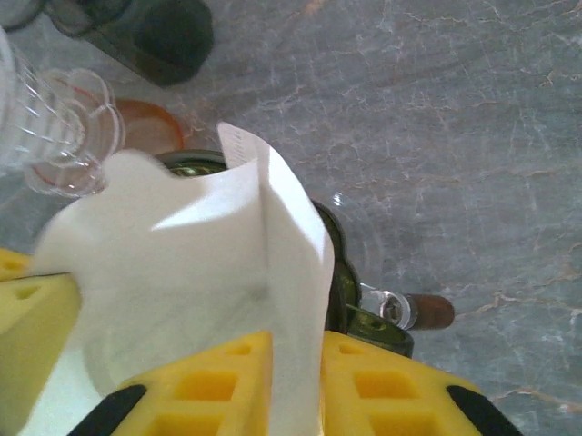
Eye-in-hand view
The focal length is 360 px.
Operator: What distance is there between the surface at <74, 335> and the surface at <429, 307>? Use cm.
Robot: 17.3 centimetres.
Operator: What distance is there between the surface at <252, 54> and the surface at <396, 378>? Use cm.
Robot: 31.1 centimetres.
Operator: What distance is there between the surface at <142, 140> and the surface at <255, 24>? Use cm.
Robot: 15.4 centimetres.
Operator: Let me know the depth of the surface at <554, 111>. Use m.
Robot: 0.250 metres.
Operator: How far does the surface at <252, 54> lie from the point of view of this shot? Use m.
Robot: 0.319 metres.
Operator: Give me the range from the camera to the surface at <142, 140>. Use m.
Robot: 0.348 metres.
